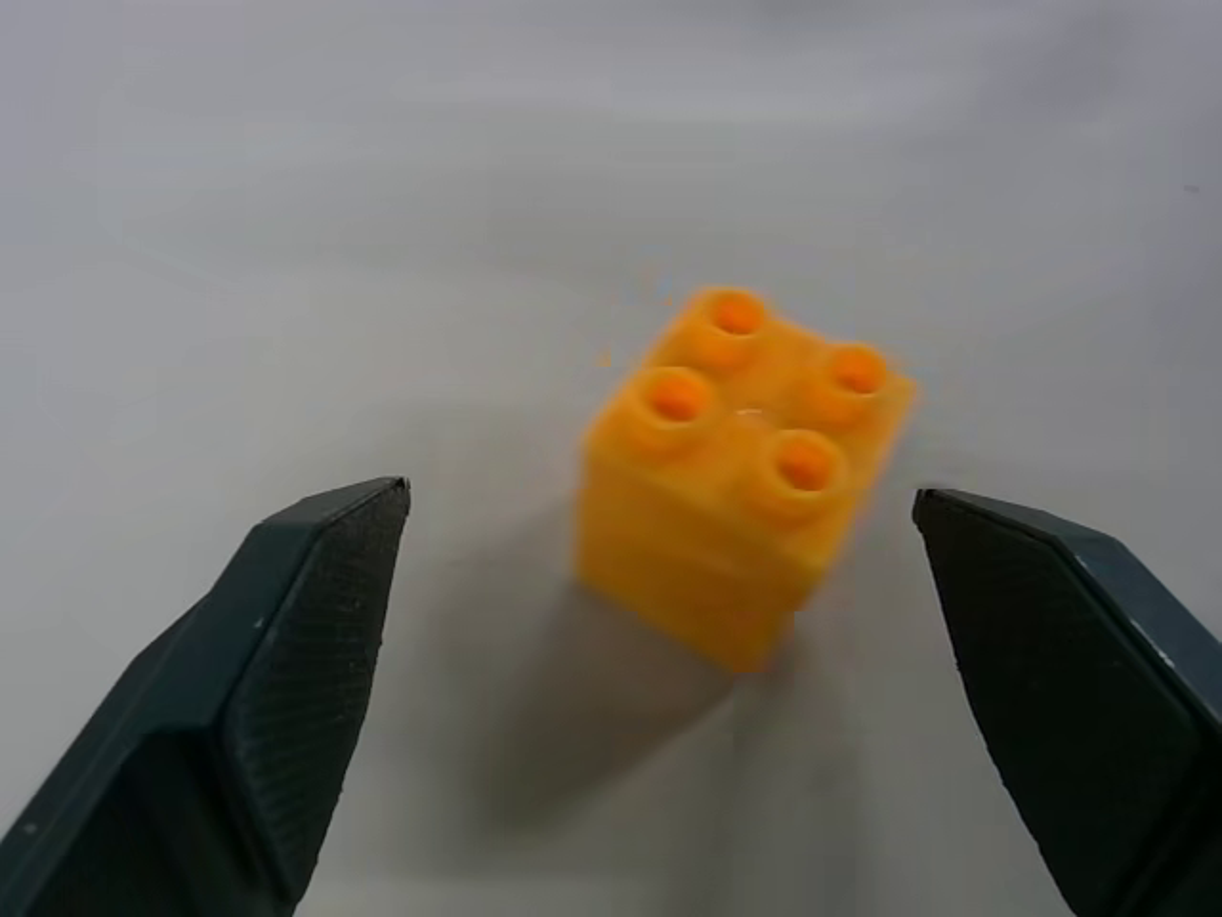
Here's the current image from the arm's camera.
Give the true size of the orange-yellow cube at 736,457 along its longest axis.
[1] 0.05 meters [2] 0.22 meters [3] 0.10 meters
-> [1] 0.05 meters
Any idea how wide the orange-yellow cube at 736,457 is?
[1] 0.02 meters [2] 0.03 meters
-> [2] 0.03 meters
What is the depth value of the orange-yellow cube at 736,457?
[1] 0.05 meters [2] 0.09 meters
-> [2] 0.09 meters
